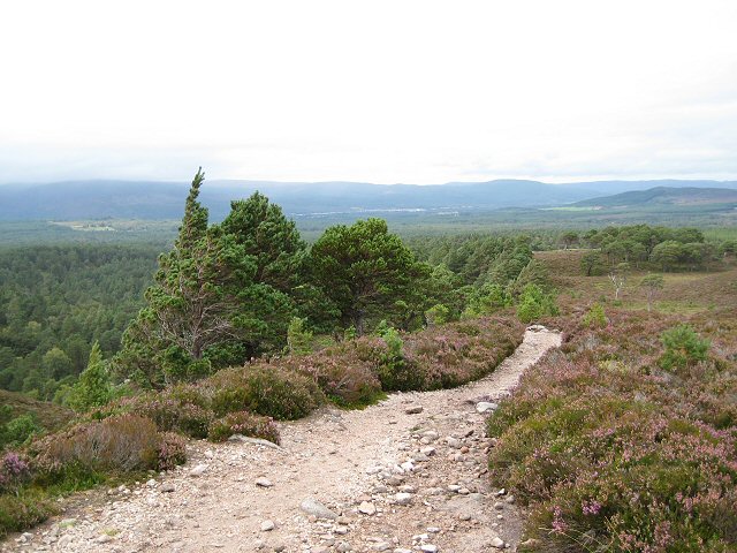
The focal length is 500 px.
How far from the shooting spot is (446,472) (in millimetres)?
7625

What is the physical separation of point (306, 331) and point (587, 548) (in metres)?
19.6

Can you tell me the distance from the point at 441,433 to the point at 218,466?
421 cm

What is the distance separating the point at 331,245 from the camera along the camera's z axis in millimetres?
26594

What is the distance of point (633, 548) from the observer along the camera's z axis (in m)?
4.58

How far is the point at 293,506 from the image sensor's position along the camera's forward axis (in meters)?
6.41

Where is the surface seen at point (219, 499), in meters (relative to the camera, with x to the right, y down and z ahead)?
(-1.95, 2.92, 6.57)

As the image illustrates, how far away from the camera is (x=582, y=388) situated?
9719mm

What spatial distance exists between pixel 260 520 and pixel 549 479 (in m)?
3.54

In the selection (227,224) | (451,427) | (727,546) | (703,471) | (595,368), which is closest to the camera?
(727,546)

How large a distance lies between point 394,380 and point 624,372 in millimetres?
5597

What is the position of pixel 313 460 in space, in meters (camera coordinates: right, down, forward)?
(-0.90, 3.01, 8.21)

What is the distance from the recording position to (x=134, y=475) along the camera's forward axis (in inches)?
271

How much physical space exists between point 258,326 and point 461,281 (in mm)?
47424

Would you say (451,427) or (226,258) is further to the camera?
(226,258)

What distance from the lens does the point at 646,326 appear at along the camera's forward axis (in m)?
21.7

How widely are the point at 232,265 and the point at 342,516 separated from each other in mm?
17009

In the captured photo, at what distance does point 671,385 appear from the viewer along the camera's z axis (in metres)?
10.4

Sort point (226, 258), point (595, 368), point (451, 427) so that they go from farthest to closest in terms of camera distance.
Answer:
1. point (226, 258)
2. point (595, 368)
3. point (451, 427)

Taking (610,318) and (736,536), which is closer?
(736,536)

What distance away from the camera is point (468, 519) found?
6.07 m

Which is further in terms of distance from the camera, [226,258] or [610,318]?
[610,318]

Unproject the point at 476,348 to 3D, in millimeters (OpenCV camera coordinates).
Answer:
(3742, 2502, 17422)
